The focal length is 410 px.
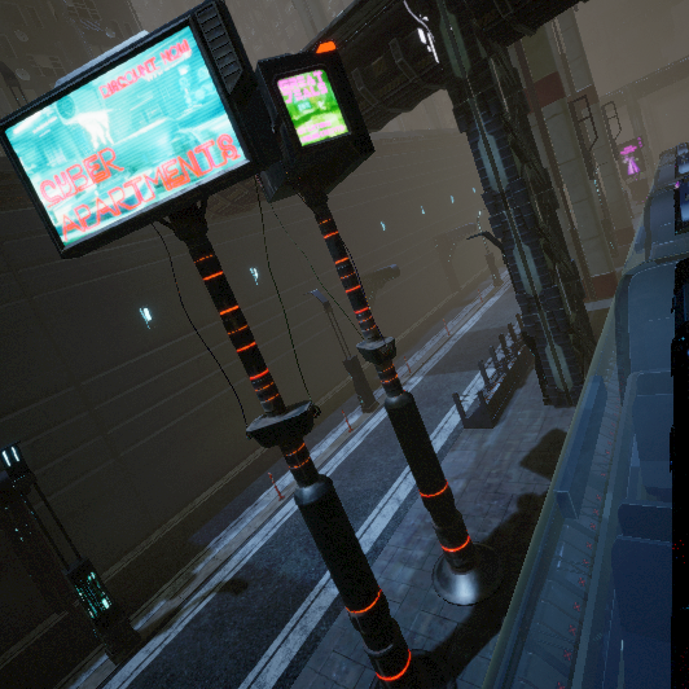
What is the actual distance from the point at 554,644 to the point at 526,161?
10990 mm

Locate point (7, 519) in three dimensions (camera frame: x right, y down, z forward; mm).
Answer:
(-9211, 4759, 11975)

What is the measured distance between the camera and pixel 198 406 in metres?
17.4

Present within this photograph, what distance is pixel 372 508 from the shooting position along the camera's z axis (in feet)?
37.9

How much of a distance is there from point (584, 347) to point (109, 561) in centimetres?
1688

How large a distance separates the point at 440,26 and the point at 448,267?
2451 cm

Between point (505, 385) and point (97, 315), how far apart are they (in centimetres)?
1461

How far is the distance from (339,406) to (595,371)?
11634 millimetres

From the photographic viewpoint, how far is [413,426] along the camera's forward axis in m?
7.40

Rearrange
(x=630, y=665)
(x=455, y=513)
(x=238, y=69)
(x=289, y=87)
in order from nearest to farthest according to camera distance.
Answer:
(x=630, y=665), (x=238, y=69), (x=289, y=87), (x=455, y=513)

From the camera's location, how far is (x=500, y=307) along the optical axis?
24.6m

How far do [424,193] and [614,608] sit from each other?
32791 mm

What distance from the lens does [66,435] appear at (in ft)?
45.9

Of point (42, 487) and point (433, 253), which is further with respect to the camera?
point (433, 253)

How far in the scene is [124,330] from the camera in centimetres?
1582

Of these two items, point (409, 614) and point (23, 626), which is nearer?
point (409, 614)

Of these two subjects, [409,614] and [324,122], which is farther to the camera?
[409,614]

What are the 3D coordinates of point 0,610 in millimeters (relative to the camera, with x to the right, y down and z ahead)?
(-9741, 7512, 12578)

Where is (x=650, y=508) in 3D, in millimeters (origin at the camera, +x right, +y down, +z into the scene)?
(2235, 1185, 3010)

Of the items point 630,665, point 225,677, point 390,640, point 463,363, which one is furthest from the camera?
point 463,363

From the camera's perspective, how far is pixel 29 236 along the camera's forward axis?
14.0 m

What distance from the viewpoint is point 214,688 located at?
8.41 m

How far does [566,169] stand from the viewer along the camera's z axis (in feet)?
57.9
